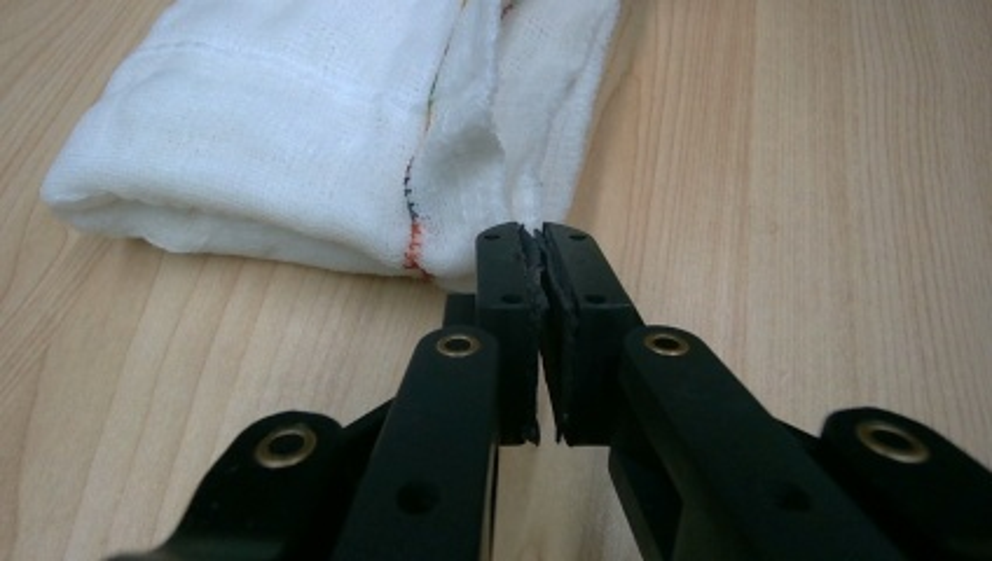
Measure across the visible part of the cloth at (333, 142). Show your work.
Actual span ~ 13.3 cm
Endpoints: (69, 142), (583, 142)
Apparent span = 583 - 69 = 514 px
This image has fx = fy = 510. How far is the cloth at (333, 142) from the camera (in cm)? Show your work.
Depth = focal length * actual span / apparent span = 510 * 13.3 / 514 = 13.2 cm
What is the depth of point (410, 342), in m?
0.130
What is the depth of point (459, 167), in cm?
10.8
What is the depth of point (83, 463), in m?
0.121
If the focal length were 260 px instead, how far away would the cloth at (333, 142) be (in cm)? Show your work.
Depth = focal length * actual span / apparent span = 260 * 13.3 / 514 = 6.7 cm
